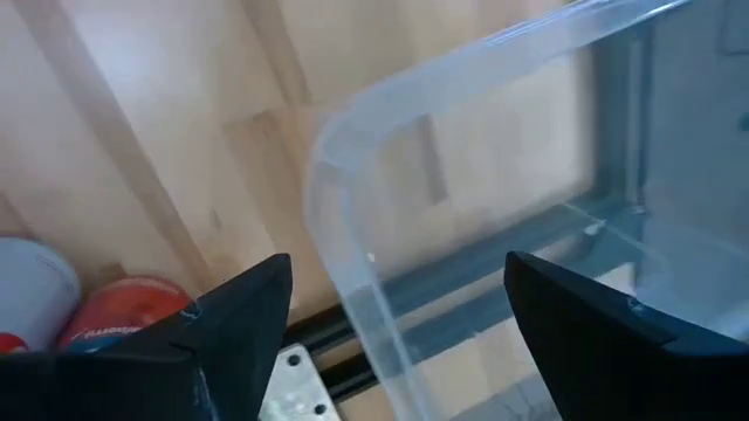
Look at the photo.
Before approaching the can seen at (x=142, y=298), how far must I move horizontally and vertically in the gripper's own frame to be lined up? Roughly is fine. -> left 14 cm / down 7 cm
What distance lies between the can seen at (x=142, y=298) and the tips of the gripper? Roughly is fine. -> 17 cm
